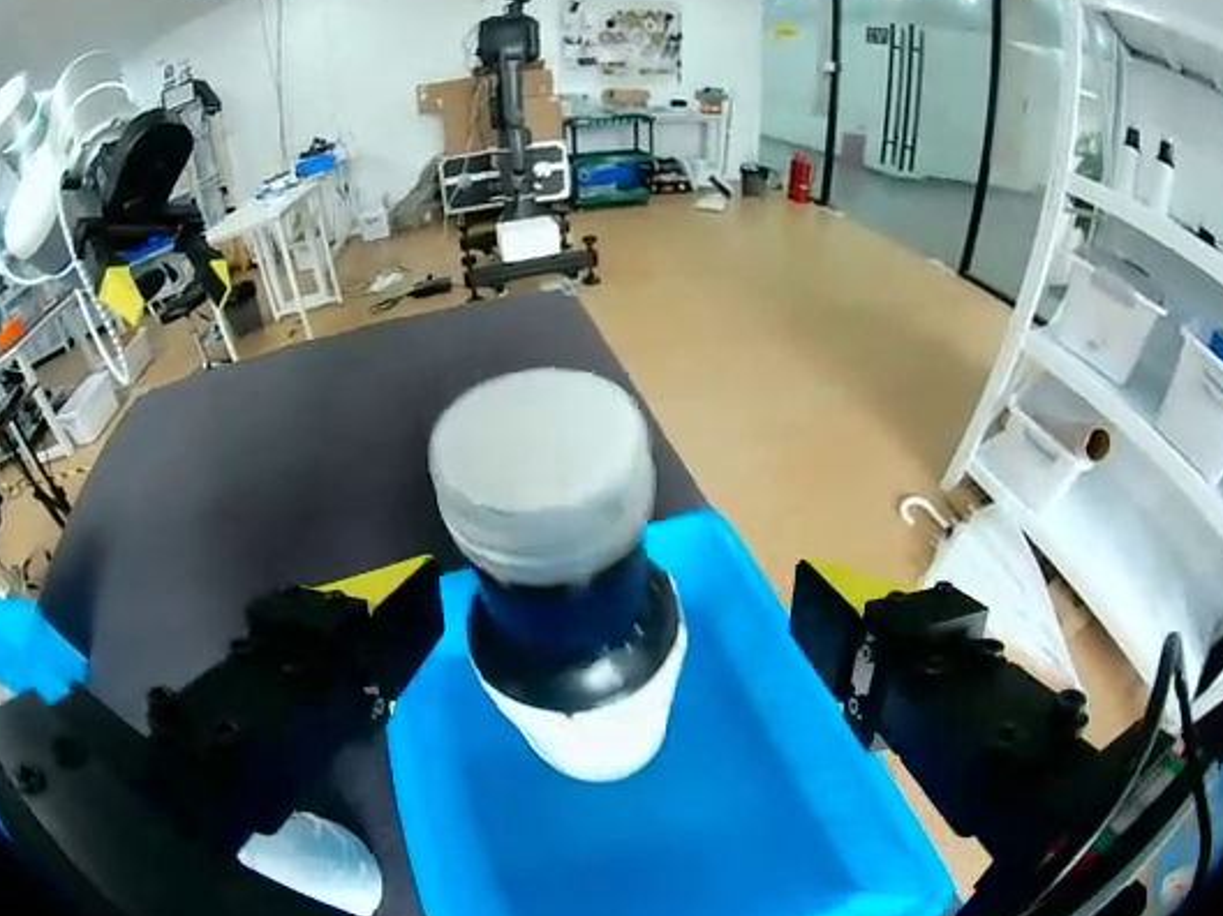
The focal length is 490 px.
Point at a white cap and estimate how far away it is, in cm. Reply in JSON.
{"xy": [539, 454], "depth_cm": 8.2}
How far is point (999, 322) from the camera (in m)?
2.201
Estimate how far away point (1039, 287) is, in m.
0.847
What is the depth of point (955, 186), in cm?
256.0
